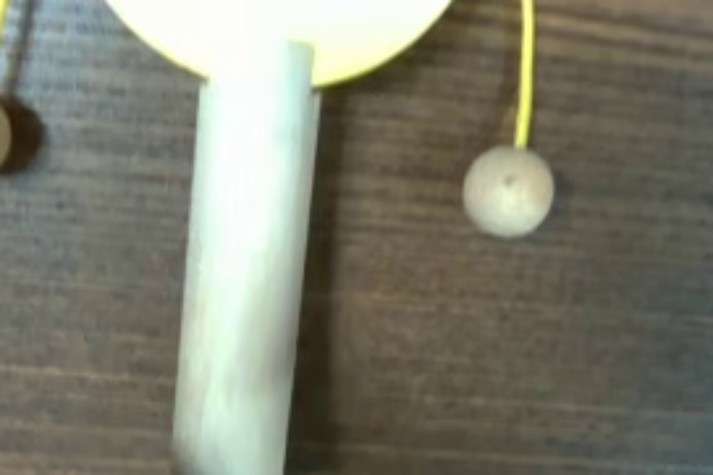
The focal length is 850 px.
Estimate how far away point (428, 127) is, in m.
0.12
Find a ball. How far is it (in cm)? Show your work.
Location: (512, 182)
Opposite edges: (465, 192), (554, 192)
Size in the image = 554 − 465 = 89 px
Physical size ≈ 1.2 cm
Distance from the camera = focal length × physical size / size in the image = 850 × 1.2 / 89 = 11.5 cm
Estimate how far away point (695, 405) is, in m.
0.13
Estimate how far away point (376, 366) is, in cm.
12.5
